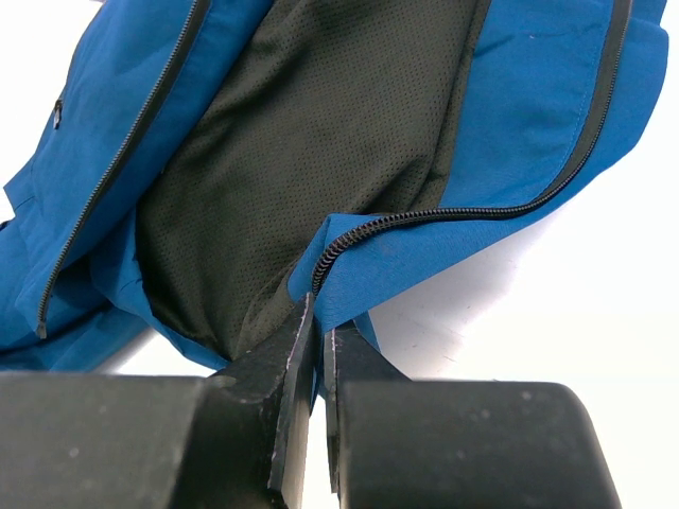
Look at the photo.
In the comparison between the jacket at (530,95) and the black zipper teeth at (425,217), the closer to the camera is the black zipper teeth.
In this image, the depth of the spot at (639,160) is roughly 226mm.
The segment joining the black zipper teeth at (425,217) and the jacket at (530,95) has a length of 102mm.
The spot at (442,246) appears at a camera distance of 142mm.
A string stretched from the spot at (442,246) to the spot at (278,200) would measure 101mm.
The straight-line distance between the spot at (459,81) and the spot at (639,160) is 111mm.
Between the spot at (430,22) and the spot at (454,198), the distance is 91mm.
